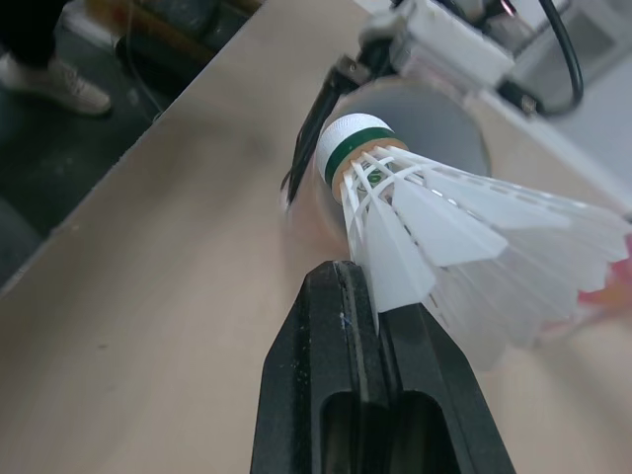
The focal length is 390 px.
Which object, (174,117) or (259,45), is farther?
(259,45)

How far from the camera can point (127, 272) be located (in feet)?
0.622

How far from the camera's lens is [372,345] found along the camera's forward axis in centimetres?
6.3

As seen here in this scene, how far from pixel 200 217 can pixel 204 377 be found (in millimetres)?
90

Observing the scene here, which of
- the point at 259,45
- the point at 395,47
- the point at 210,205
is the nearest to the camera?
the point at 395,47

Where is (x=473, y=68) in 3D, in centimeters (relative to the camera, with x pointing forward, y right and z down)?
(16.7, 6.8, -7.3)

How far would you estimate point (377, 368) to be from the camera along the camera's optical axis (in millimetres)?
61

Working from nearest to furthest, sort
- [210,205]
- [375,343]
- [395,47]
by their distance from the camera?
[375,343]
[395,47]
[210,205]

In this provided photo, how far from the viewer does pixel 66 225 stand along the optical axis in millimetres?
186

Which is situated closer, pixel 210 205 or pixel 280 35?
pixel 210 205

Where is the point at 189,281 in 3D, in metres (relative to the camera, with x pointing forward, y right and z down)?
(0.203, -0.067, 0.024)

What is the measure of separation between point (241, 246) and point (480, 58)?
0.511 ft

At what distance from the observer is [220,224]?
230mm

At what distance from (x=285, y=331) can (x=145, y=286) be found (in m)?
0.145

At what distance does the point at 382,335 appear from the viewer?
0.065 meters

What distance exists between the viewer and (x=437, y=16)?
0.517 feet

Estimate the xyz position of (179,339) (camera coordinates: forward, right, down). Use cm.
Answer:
(18.5, -6.6, 4.9)

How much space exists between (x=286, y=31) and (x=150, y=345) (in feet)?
1.091

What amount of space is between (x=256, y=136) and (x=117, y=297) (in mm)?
153

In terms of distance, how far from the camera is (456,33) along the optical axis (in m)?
0.160

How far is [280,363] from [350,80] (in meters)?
0.159

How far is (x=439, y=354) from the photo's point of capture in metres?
0.063
